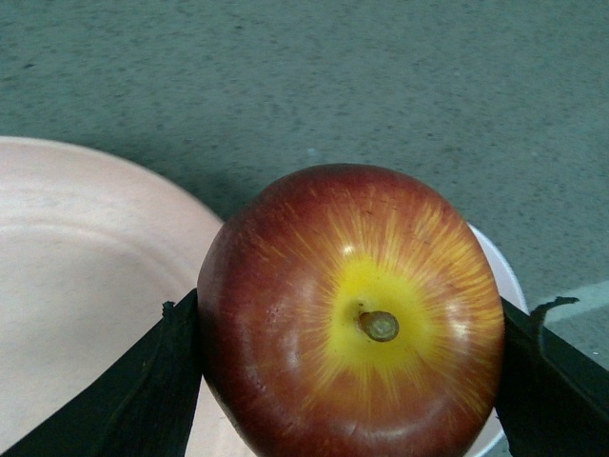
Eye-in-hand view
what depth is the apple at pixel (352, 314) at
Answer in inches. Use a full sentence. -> The apple at pixel (352, 314) lies at roughly 3.1 in from the camera.
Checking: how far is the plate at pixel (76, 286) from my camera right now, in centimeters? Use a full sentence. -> The distance from the camera to the plate at pixel (76, 286) is 16.6 cm.
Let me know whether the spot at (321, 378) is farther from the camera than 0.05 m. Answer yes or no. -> yes
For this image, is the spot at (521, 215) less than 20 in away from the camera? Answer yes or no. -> yes
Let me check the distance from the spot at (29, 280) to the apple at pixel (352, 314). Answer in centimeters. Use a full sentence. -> The direct distance between the spot at (29, 280) and the apple at pixel (352, 314) works out to 15.1 cm.
